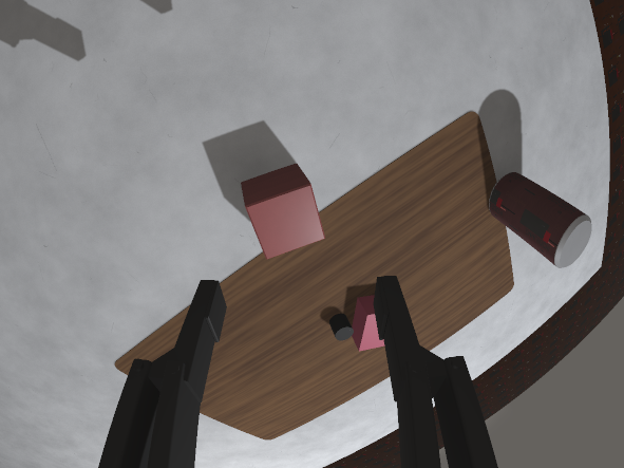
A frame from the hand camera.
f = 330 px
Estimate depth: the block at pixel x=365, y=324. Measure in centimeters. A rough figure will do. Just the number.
37
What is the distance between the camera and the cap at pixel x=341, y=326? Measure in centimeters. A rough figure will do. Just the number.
37
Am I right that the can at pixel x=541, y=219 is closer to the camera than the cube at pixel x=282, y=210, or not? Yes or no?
No
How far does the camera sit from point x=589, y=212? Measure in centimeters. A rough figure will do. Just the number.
46
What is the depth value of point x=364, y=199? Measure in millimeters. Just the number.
321
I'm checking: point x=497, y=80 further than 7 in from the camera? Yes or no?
Yes
